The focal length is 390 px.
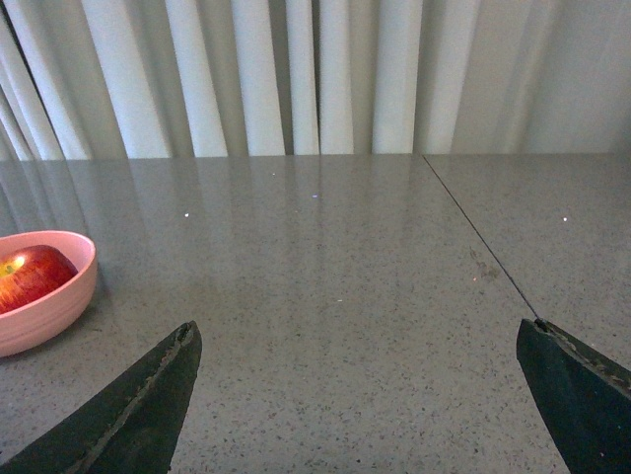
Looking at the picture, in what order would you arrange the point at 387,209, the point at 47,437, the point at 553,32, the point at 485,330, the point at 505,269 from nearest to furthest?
the point at 47,437 → the point at 485,330 → the point at 505,269 → the point at 387,209 → the point at 553,32

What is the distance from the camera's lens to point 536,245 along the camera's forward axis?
43.8cm

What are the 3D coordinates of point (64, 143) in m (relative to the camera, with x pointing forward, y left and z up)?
(0.717, 0.464, 0.181)

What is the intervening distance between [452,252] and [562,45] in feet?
1.625

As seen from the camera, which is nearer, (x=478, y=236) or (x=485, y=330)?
(x=485, y=330)

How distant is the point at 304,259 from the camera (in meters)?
0.420

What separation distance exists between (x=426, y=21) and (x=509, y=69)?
172 mm

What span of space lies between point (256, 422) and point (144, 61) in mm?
634

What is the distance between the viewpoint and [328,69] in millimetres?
655

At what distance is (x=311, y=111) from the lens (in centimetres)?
69.1

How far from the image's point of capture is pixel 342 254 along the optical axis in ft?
1.406

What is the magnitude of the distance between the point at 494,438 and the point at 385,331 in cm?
11.0

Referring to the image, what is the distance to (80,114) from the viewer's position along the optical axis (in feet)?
2.325

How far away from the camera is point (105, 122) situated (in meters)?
0.723

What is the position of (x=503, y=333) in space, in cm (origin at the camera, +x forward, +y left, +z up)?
(32.0, -15.3, -7.5)

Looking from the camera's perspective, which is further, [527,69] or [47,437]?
[527,69]

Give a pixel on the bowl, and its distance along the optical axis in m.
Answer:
[44, 300], 0.273 m

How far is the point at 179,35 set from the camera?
2.047ft
